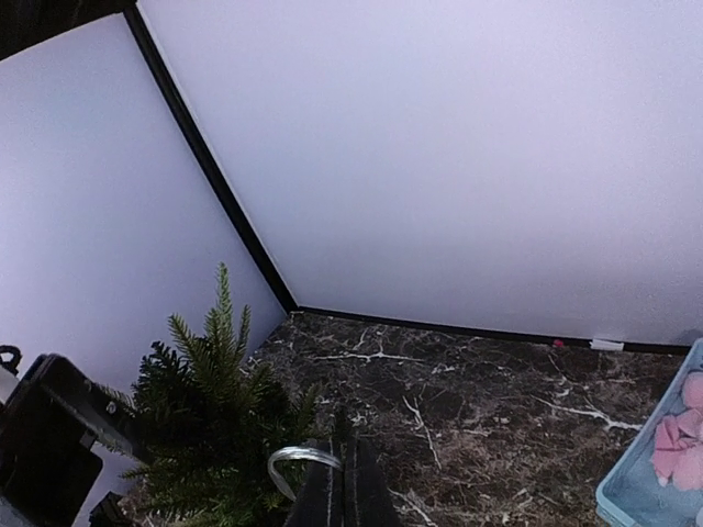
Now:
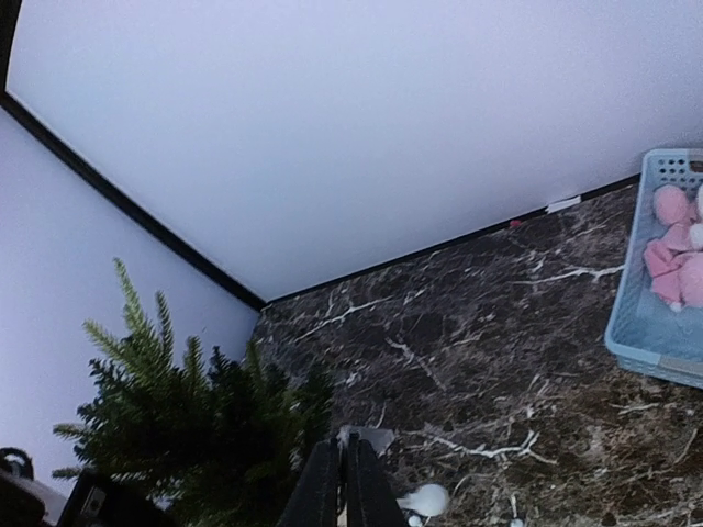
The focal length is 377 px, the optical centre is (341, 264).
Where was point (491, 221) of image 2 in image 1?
[538, 330]
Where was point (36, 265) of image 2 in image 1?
[100, 185]
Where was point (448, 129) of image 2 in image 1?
[543, 240]
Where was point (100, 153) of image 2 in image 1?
[204, 105]
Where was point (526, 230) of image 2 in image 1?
[566, 355]
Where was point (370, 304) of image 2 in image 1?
[400, 358]
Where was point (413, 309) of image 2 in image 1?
[438, 381]
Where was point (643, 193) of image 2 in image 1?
[682, 371]
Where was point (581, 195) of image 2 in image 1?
[625, 344]
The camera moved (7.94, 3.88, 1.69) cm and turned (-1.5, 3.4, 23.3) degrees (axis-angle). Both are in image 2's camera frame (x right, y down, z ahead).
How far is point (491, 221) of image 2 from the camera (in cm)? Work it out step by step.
Same point in image 1: (538, 330)
Lens distortion: too large to triangulate
Estimated depth ≈ 64.9 cm
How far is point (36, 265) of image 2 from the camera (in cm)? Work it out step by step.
Same point in image 1: (100, 185)
Lens distortion: too large to triangulate
Estimated depth ≈ 64.2 cm
